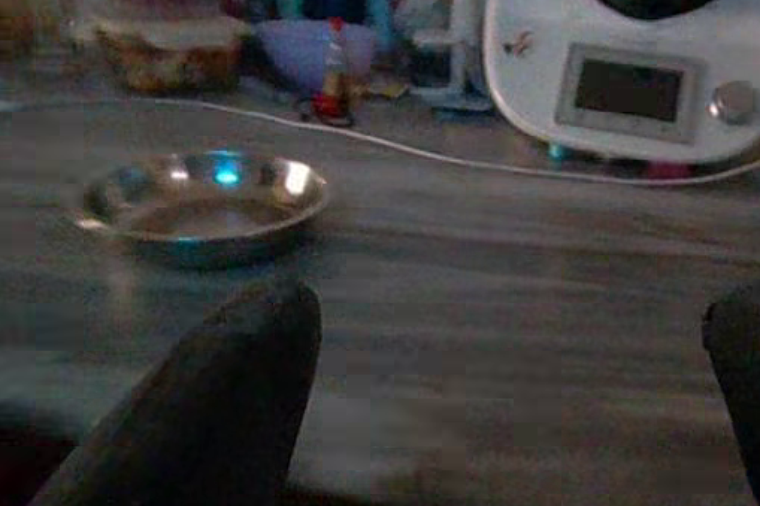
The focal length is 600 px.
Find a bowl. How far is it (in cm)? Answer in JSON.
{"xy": [224, 208], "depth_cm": 38.5}
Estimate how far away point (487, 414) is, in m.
0.233
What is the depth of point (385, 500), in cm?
19.8
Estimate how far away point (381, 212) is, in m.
0.405
